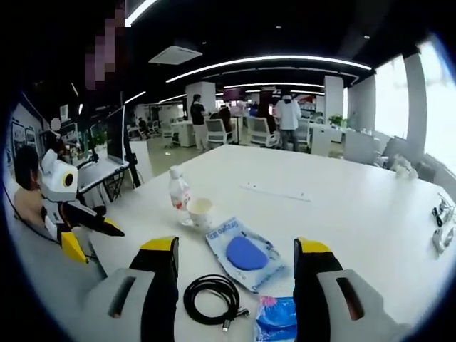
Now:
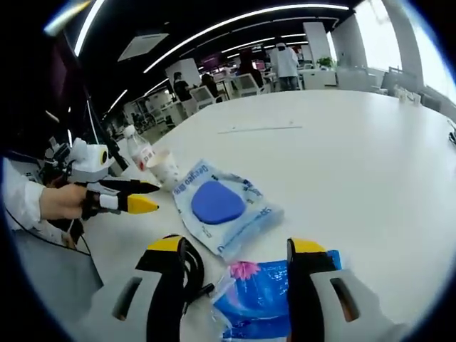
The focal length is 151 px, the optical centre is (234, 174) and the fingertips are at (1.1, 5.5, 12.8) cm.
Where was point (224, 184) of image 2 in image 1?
[251, 241]
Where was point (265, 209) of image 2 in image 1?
[282, 265]
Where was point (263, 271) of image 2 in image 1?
[280, 302]
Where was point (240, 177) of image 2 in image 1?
[264, 239]
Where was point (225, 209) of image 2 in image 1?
[254, 260]
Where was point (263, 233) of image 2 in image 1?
[282, 281]
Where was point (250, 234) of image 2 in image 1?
[273, 281]
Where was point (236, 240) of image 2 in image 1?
[264, 284]
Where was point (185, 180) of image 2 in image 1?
[218, 229]
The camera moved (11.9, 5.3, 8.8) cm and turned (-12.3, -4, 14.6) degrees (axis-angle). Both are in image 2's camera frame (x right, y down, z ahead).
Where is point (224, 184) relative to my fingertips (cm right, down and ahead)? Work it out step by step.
Match in image 1: (251, 241)
Lens distortion: too large to triangulate
Depth by eye ≈ 28.2 cm
Right of the camera = (x − centre x) × depth / focal length = (224 − 234) × 28.2 / 151 = -1.9 cm
Down from the camera = (y − centre y) × depth / focal length = (184 − 174) × 28.2 / 151 = 1.9 cm
From the fingertips = (right, down, depth) − fingertips = (-1.9, 1.9, 28.2) − (1.1, 5.5, 12.8) = (-3.0, -3.6, 15.4) cm
Between the fingers? no
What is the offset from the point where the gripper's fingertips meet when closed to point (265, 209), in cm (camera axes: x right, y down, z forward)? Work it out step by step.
Match in image 1: (282, 265)
Lens distortion: too large to triangulate
Depth by eye ≈ 19.9 cm
Right of the camera ≈ 4.2 cm
Down from the camera ≈ 4.9 cm
From the fingertips = (right, down, depth) − fingertips = (4.2, 4.9, 19.9) − (1.1, 5.5, 12.8) = (3.1, -0.6, 7.1) cm
Between the fingers? no
